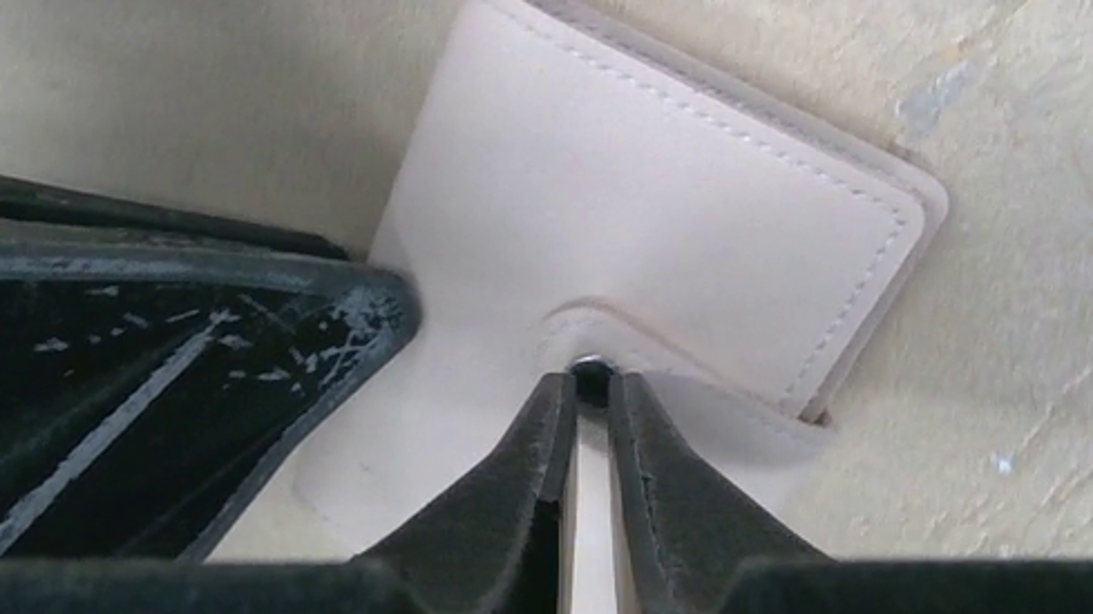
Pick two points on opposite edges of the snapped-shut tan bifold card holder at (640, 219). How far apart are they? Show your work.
True size ≈ 7.9 cm
Opposite edges: (378, 233), (818, 446)
Apparent size = √((818 − 378)² + (446 − 233)²) = 489 px
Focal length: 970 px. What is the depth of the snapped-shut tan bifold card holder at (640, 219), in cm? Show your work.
Distance = focal length × true size ÷ apparent size = 970 × 7.9 ÷ 489 = 15.7 cm
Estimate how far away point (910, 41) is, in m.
0.142
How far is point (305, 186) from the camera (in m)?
0.169
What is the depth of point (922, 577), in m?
0.034
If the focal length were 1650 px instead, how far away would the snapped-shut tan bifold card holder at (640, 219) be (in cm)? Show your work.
Distance = focal length × true size ÷ apparent size = 1650 × 7.9 ÷ 489 = 26.7 cm
